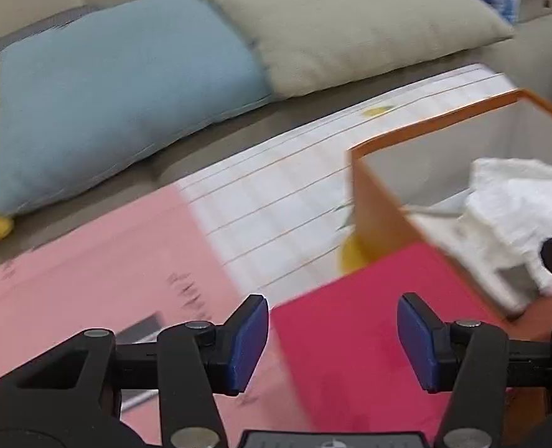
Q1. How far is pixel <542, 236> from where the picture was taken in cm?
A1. It's 32.3 centimeters away.

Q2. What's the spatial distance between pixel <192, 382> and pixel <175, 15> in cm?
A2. About 73.4 centimeters apart.

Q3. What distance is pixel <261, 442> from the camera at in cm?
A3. It's about 6.2 centimeters away.

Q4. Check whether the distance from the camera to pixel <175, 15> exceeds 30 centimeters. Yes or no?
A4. yes

